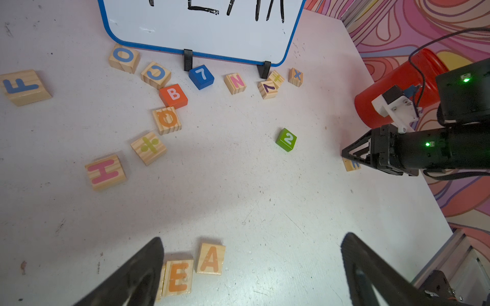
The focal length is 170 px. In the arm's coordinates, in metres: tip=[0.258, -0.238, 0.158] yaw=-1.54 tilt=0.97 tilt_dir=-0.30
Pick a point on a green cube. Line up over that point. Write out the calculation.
Green cube: pixel (286, 139)
Where the gripper would land: (197, 239)
Gap right in the picture ≈ 0.138 m
Gap up in the picture ≈ 0.149 m
Picture right, in the arm's axes = (cos(yaw), sin(yaw)) = (cos(-1.54), sin(-1.54)) = (0.031, -1.000)
Picture up, in the arm's axes = (-sin(yaw), cos(yaw)) = (1.000, 0.031)
Move = gap right * picture right + gap up * picture up = 0.138 * (0.031, -1.000) + 0.149 * (1.000, 0.031) = (0.153, -0.133) m
Target = tip + move = (0.258, -0.238) + (0.153, -0.133) = (0.411, -0.371) m
Distance to move = sqrt(0.153^2 + (-0.133)^2) = 0.203 m
Already lined up (within 0.02 m)? 0.203 >= 0.02, so no
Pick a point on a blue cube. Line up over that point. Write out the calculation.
Blue cube: pixel (201, 77)
Where the gripper would land: (197, 239)
Gap right in the picture ≈ -0.020 m (measured parallel to the ground, though from here the point appears right of the landing spot)
Gap up in the picture ≈ 0.224 m
Picture right, in the arm's axes = (cos(yaw), sin(yaw)) = (cos(-1.54), sin(-1.54)) = (0.031, -1.000)
Picture up, in the arm's axes = (-sin(yaw), cos(yaw)) = (1.000, 0.031)
Move = gap right * picture right + gap up * picture up = -0.020 * (0.031, -1.000) + 0.224 * (1.000, 0.031) = (0.223, 0.027) m
Target = tip + move = (0.258, -0.238) + (0.223, 0.027) = (0.481, -0.211) m
Distance to move = sqrt(0.223^2 + 0.027^2) = 0.225 m
Already lined up (within 0.02 m)? 0.225 >= 0.02, so no
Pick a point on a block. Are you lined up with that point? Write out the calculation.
Block: pixel (104, 170)
Where the gripper would land: (197, 239)
Gap right in the picture ≈ -0.109 m
Gap up in the picture ≈ 0.066 m
Picture right, in the arm's axes = (cos(yaw), sin(yaw)) = (cos(-1.54), sin(-1.54)) = (0.031, -1.000)
Picture up, in the arm's axes = (-sin(yaw), cos(yaw)) = (1.000, 0.031)
Move = gap right * picture right + gap up * picture up = -0.109 * (0.031, -1.000) + 0.066 * (1.000, 0.031) = (0.063, 0.111) m
Target = tip + move = (0.258, -0.238) + (0.063, 0.111) = (0.321, -0.127) m
Distance to move = sqrt(0.063^2 + 0.111^2) = 0.128 m
Lined up (within 0.02 m)? 0.128 >= 0.02, so no
